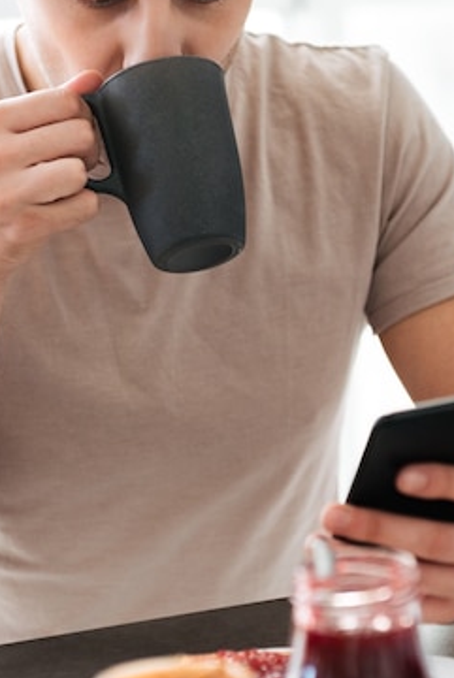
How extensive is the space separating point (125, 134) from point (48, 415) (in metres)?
0.42

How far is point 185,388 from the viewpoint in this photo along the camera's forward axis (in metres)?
1.77

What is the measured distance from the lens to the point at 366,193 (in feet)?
6.11

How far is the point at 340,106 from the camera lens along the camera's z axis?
190 centimetres

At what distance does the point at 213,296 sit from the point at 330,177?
188 mm

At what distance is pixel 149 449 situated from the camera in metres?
1.76

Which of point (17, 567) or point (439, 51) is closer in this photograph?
point (17, 567)

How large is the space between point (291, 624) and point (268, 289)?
0.53m

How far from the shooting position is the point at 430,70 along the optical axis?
3.62 m

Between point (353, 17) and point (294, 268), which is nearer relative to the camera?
point (294, 268)

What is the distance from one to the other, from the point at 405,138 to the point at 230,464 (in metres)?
0.41

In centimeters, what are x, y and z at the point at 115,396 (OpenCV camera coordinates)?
(-11, 6, 175)

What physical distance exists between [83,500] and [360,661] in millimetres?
877

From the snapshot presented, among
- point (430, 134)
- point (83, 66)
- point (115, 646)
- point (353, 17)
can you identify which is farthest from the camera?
point (353, 17)

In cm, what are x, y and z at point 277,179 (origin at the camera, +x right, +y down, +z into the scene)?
(5, -17, 185)

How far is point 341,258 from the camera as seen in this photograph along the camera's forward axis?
1846 millimetres

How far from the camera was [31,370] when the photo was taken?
5.72ft

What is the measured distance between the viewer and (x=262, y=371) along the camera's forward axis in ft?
5.93

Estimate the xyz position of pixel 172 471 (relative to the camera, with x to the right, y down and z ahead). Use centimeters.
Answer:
(-5, 13, 177)

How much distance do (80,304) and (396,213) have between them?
36cm

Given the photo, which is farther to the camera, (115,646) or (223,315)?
(223,315)

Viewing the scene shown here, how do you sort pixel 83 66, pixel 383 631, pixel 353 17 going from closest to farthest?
pixel 383 631, pixel 83 66, pixel 353 17

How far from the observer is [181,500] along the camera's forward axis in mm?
1773
